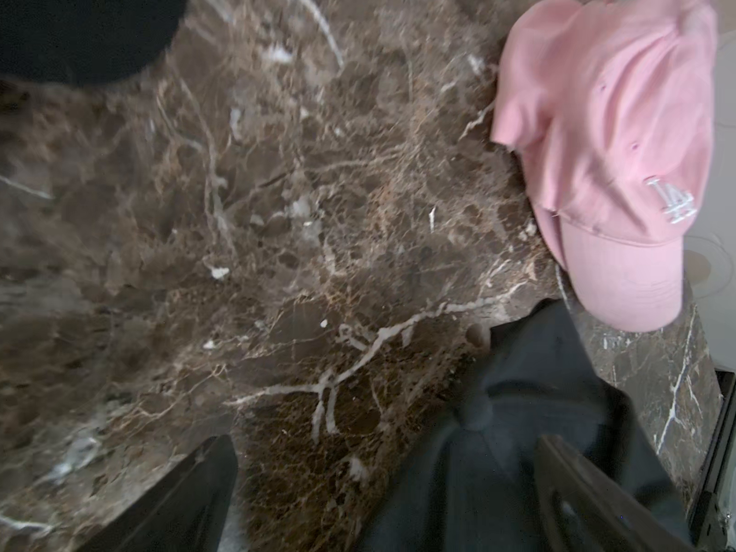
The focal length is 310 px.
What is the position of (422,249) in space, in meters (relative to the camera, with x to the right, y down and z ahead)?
(0.037, -0.017, 0.207)

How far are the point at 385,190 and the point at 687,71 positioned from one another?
0.224 m

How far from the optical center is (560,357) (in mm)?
155

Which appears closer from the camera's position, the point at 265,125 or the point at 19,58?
the point at 19,58

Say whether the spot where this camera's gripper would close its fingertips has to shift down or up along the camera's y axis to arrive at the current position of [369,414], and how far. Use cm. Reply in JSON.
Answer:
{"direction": "down", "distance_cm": 2.4}

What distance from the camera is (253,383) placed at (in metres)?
0.152

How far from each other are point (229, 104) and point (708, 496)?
655mm

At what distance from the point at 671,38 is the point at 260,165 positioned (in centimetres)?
27.6

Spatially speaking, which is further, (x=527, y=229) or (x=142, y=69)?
(x=527, y=229)

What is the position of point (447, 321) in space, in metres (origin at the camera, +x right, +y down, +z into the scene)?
(0.055, 0.029, 0.211)

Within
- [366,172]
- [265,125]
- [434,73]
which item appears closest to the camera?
[265,125]

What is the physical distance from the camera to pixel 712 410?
424mm

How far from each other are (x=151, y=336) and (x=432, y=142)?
0.647 ft

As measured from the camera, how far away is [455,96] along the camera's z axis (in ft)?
0.771

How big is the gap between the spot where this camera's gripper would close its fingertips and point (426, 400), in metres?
0.109

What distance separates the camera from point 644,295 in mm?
251

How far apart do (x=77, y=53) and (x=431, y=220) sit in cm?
18.4

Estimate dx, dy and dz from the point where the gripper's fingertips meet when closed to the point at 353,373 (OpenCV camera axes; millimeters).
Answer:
(-12, 2, 81)

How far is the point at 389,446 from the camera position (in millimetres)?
182

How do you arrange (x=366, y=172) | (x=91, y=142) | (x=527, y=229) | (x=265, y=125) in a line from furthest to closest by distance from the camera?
(x=527, y=229) > (x=366, y=172) > (x=265, y=125) > (x=91, y=142)

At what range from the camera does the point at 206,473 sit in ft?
0.275

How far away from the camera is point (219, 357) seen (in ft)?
0.481

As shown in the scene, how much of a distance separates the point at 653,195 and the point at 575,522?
0.856ft

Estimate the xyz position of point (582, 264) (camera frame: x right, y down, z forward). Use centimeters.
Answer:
(18.4, -1.0, 25.6)

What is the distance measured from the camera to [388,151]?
202 mm

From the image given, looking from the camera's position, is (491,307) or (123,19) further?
(491,307)

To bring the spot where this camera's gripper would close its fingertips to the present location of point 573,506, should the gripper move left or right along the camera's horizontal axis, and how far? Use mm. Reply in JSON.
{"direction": "right", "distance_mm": 47}
